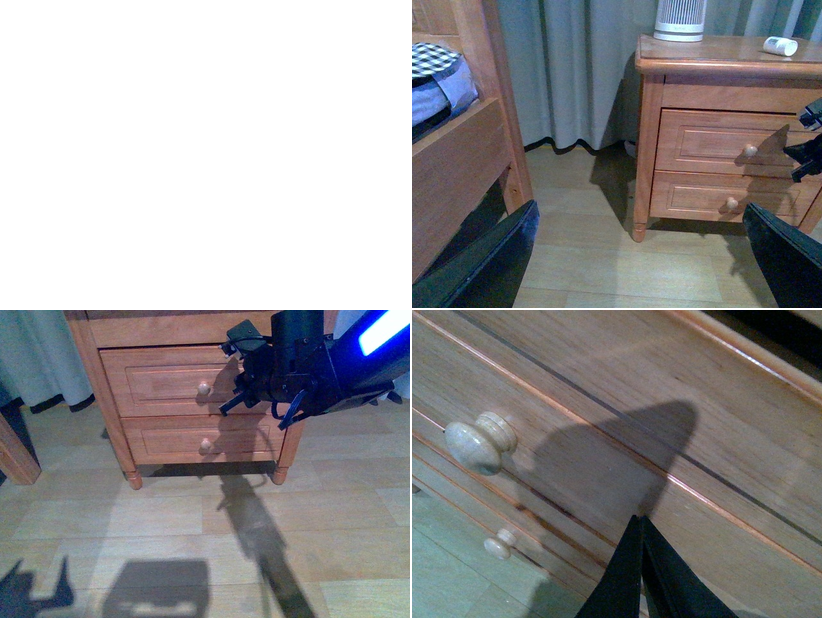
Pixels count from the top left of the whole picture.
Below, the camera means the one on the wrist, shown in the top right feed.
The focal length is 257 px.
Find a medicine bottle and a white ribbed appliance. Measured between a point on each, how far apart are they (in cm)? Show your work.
Medicine bottle: pixel (780, 46), depth ≈ 46.1 cm
White ribbed appliance: pixel (680, 18), depth ≈ 60.8 cm
Gap in the image plane ≈ 19.5 cm
Depth gap = 60.8 - 46.1 = 14.7 cm
Total distance = sqrt(gap in the image plane^2 + depth gap^2) = sqrt(19.5^2 + 14.7^2) = 24.4 cm
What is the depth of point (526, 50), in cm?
86.6
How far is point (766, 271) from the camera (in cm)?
8.8
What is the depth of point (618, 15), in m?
0.800
